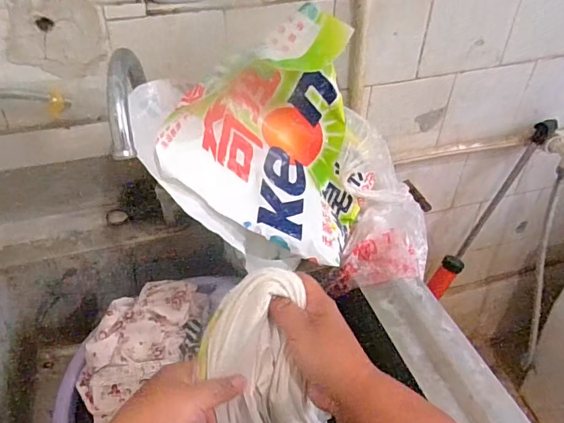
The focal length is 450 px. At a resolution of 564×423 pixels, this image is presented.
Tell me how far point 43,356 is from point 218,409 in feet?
1.267

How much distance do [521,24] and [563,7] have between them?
0.066 metres

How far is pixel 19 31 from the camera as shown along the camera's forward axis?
52.3 cm

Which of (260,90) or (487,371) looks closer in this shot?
(487,371)

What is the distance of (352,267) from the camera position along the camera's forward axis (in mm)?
567

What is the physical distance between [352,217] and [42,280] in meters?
0.428

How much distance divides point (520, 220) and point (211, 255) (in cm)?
75.2

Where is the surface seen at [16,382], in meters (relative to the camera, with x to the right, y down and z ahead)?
(-0.353, 0.228, 0.572)

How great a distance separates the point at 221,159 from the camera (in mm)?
535

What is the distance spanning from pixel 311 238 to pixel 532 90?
1.711 ft

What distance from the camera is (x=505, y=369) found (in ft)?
4.019

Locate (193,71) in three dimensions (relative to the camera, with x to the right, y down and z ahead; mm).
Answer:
(-122, -193, 622)

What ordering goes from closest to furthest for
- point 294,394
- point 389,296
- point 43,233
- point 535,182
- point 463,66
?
point 294,394 → point 389,296 → point 43,233 → point 463,66 → point 535,182

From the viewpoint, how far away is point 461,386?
17.63 inches

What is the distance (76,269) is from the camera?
1.979ft

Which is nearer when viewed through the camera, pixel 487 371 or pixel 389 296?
pixel 487 371

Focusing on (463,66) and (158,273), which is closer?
(158,273)

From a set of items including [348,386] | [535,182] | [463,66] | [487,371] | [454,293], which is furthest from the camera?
[454,293]

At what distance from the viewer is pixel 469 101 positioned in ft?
2.570

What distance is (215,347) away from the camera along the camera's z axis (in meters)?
0.404

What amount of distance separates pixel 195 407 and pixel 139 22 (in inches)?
17.95

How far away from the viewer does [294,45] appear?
555mm

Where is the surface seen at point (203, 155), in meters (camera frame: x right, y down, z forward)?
(-0.091, -0.064, 0.518)
